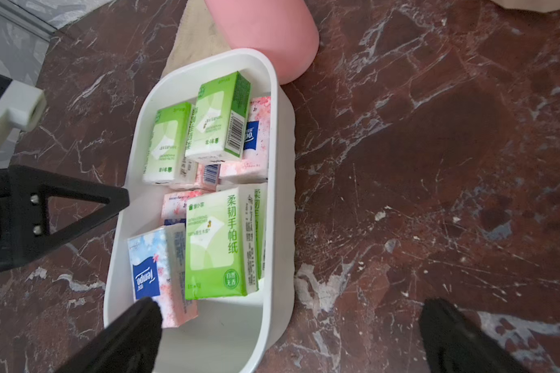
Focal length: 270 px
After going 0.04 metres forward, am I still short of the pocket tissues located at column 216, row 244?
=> Yes.
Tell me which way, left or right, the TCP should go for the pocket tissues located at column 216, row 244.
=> left
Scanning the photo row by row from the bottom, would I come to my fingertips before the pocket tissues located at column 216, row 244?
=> Yes.
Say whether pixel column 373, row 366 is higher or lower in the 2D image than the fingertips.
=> Lower.
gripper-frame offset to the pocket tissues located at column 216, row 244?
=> 0.057 metres left, then 0.062 metres down, then 0.092 metres forward.
